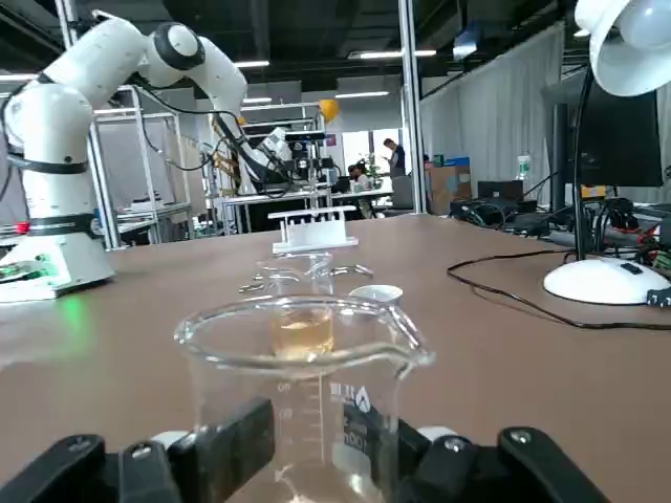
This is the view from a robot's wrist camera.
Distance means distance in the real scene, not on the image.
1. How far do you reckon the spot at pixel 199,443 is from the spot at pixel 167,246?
Close to 136.0 cm.
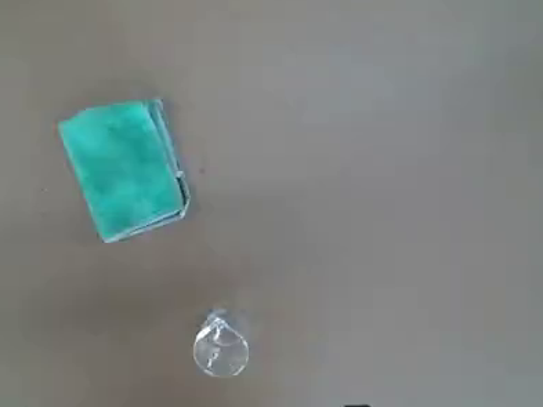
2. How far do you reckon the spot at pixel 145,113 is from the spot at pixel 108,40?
Close to 9.8 cm.
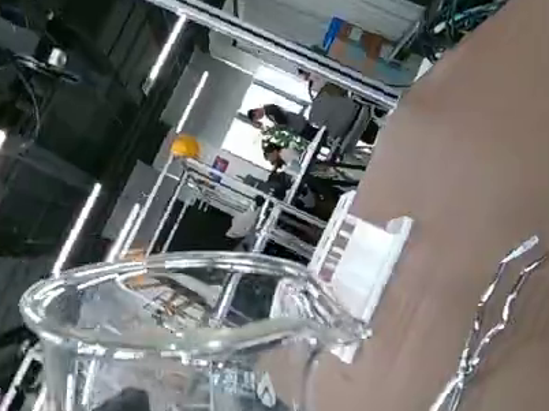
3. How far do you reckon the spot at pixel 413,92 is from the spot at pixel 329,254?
Close to 55.2 cm.
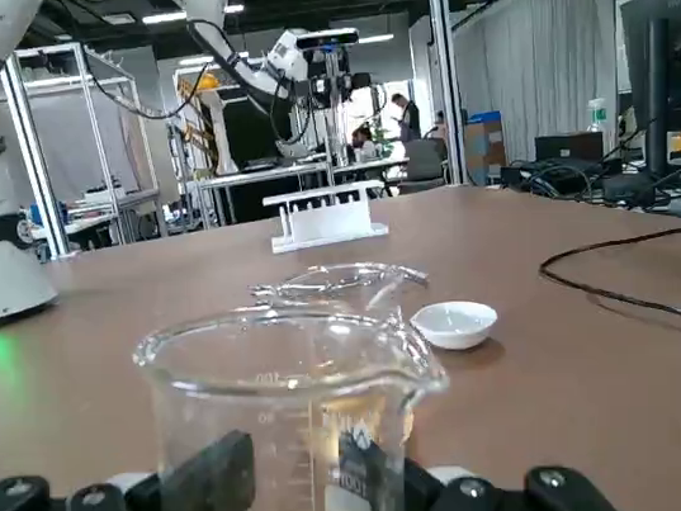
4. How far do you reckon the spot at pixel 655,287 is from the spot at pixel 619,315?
Close to 7.9 cm.
